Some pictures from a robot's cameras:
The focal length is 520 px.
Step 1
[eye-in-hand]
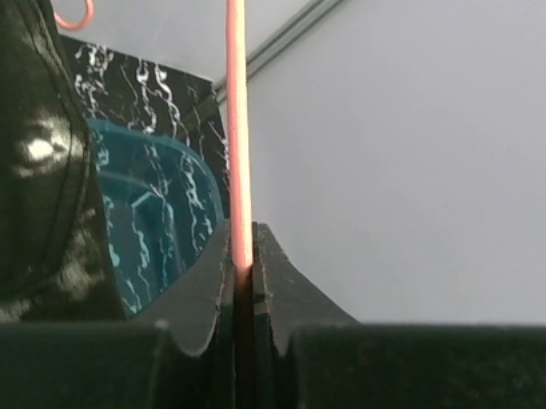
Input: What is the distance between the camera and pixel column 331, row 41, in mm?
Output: 819 mm
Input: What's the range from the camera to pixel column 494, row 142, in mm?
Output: 637 mm
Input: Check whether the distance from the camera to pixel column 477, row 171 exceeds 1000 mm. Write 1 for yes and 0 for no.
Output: 0
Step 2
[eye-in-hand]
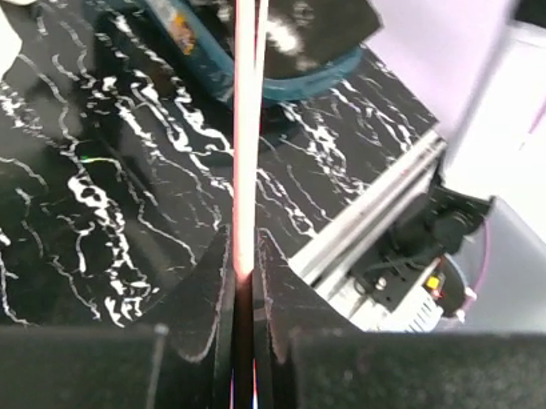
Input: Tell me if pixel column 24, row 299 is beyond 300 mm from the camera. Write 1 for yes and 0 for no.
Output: 1
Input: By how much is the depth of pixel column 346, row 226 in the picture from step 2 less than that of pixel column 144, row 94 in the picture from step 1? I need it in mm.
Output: 186 mm
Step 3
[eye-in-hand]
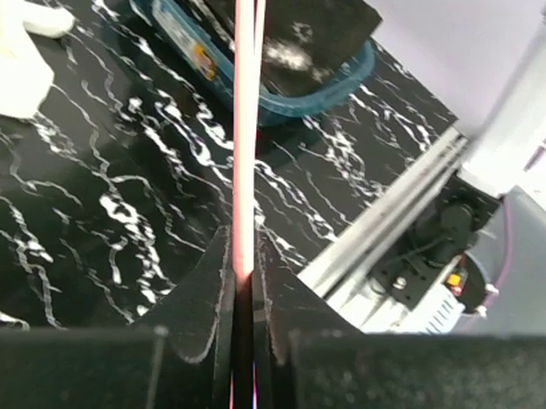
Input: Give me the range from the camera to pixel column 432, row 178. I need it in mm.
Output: 774 mm
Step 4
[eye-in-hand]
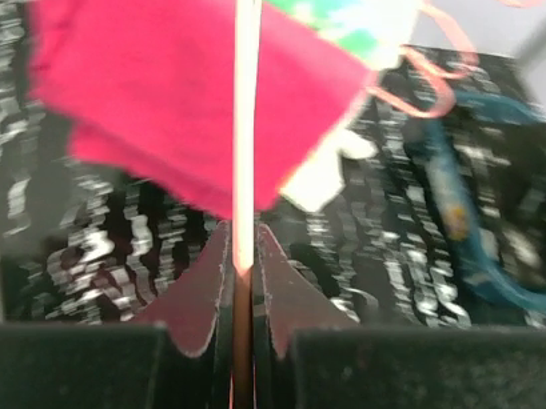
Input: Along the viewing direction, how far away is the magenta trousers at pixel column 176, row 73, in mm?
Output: 424 mm
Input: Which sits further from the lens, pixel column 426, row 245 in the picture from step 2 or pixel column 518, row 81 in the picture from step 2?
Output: Pixel column 426, row 245 in the picture from step 2
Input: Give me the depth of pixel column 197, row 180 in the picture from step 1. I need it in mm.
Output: 836 mm
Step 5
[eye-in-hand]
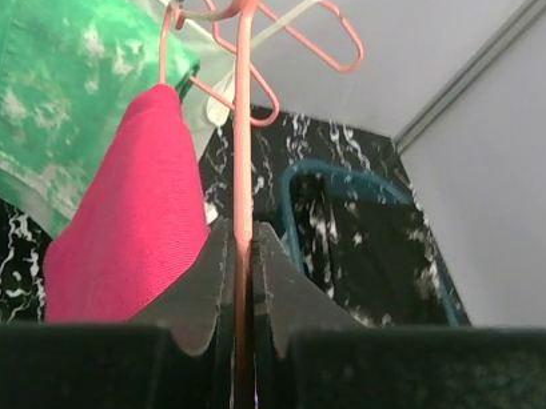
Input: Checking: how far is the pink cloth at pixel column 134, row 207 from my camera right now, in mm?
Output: 248 mm
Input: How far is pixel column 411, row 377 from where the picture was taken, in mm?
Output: 33 mm
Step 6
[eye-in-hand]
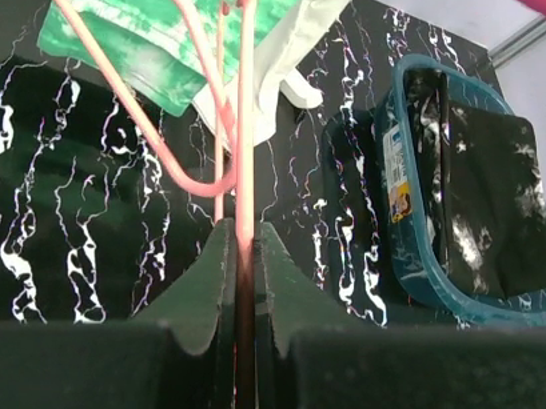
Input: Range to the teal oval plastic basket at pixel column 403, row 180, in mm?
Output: 623 mm
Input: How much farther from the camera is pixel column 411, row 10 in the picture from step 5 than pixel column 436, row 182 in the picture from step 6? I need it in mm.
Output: 207 mm
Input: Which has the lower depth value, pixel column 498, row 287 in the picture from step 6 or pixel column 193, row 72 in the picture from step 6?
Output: Pixel column 193, row 72 in the picture from step 6
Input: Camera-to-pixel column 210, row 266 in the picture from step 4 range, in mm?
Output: 115 mm
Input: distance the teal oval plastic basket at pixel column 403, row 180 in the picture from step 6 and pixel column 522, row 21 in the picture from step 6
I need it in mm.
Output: 557 mm
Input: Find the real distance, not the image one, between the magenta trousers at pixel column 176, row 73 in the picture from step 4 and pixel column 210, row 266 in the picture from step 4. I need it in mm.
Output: 339 mm
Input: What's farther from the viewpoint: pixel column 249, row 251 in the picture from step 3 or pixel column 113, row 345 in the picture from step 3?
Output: Pixel column 249, row 251 in the picture from step 3
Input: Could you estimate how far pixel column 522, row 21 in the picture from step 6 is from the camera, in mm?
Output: 962 mm
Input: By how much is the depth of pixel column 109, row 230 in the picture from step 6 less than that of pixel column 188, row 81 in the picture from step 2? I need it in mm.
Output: 156 mm
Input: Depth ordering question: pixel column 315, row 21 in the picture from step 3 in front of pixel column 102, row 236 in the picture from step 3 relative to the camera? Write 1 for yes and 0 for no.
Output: 0
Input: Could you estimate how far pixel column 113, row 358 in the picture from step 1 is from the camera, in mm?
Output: 33 mm
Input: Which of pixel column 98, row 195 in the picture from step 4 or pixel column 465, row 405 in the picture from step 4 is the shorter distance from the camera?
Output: Pixel column 465, row 405 in the picture from step 4
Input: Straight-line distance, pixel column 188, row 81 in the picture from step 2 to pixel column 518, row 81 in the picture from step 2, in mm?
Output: 375 mm
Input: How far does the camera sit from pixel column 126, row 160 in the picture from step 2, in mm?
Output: 545 mm
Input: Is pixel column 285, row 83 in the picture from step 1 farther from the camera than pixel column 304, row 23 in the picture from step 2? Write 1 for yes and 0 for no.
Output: 1
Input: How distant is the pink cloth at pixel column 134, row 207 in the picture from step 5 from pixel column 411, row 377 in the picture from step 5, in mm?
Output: 228 mm
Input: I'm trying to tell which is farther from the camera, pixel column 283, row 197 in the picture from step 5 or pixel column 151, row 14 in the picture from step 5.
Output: Pixel column 283, row 197 in the picture from step 5
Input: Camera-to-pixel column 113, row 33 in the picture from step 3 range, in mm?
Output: 673 mm
